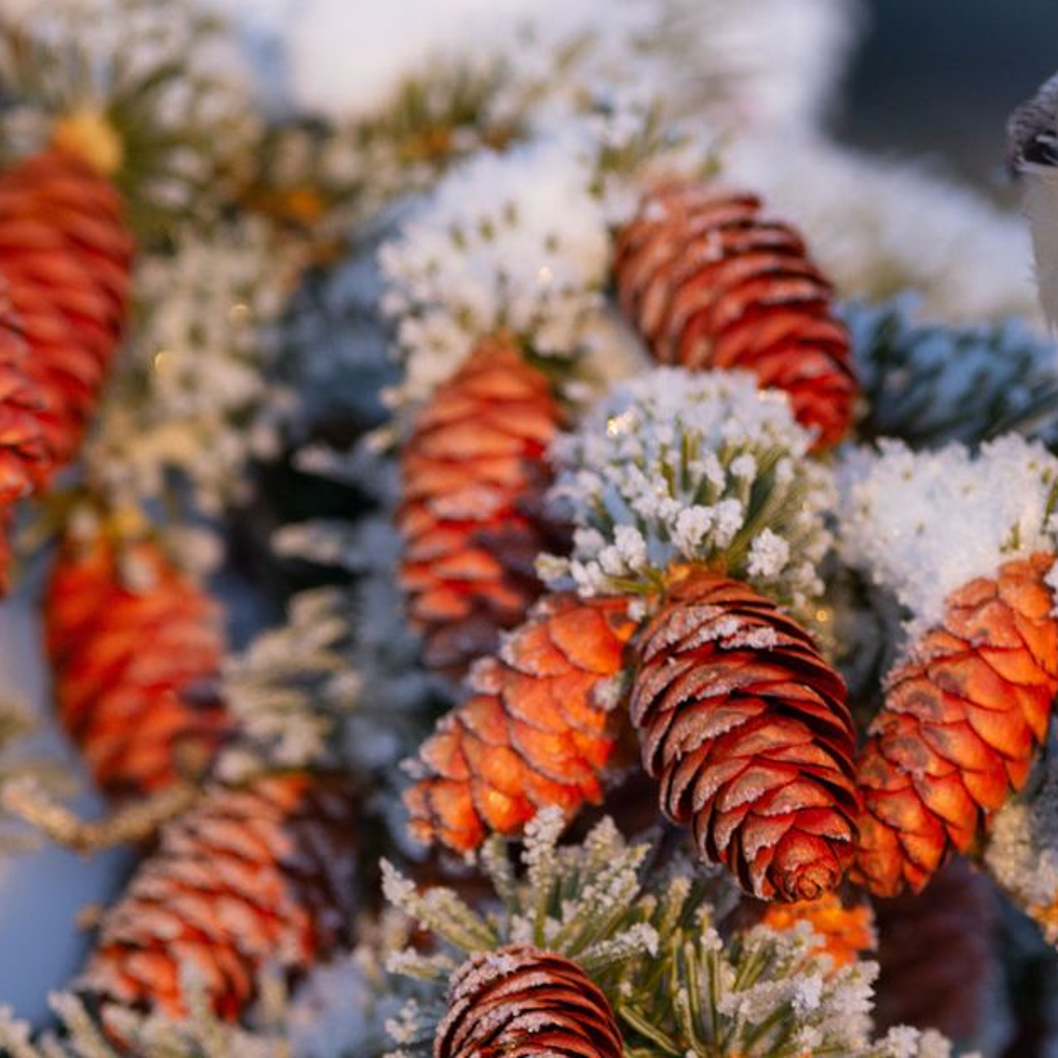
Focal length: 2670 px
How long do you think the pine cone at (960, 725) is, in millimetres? 38
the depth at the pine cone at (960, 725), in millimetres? 273
